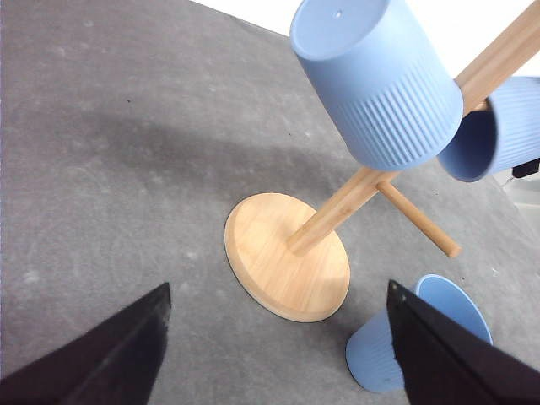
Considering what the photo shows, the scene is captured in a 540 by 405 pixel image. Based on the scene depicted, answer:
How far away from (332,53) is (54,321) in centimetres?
25.2

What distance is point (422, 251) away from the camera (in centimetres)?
56.0

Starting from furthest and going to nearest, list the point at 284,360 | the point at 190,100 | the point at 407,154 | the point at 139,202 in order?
the point at 190,100, the point at 139,202, the point at 284,360, the point at 407,154

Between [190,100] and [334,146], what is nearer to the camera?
[190,100]

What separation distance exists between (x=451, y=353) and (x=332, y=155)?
523mm

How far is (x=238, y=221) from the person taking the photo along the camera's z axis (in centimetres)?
39.3

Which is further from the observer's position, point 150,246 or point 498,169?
point 150,246

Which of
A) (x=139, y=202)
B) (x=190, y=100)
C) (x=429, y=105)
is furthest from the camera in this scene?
(x=190, y=100)

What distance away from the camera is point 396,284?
129mm

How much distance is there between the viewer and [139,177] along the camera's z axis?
1.244 feet

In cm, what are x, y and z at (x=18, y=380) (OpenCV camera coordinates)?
(-5.0, 3.4, 7.3)

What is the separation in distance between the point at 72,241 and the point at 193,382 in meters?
0.15

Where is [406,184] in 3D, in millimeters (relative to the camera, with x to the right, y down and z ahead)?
(217, -30, 666)

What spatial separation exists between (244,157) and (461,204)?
0.47 m

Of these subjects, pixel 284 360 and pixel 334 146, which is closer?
pixel 284 360

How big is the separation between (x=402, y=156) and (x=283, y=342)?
204 mm

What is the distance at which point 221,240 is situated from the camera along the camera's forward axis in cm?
38.4

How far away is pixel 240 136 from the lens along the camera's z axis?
19.85 inches

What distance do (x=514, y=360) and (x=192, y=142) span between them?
1.350ft

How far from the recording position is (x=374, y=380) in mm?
347

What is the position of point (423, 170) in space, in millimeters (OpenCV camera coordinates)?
(274, -60, 737)

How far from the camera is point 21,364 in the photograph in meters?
0.24

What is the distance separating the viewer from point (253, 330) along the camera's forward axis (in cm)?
34.1
